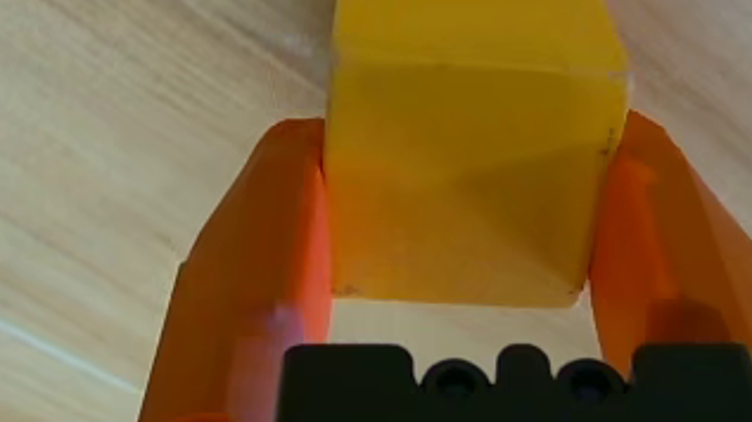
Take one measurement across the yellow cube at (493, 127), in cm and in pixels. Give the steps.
Physical size ≈ 3.9 cm
Edges: (327, 116), (621, 137)
Size in pixels = √((621 - 327)² + (137 - 116)²) = 295 px
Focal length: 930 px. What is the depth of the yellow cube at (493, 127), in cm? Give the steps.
Depth = focal length · physical size / size in pixels = 930 · 3.9 / 295 = 12.3 cm
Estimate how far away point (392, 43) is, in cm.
11.9
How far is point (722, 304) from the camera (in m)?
0.100
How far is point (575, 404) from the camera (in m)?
0.076
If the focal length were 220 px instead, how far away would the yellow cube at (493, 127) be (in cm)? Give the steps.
Depth = focal length · physical size / size in pixels = 220 · 3.9 / 295 = 2.9 cm
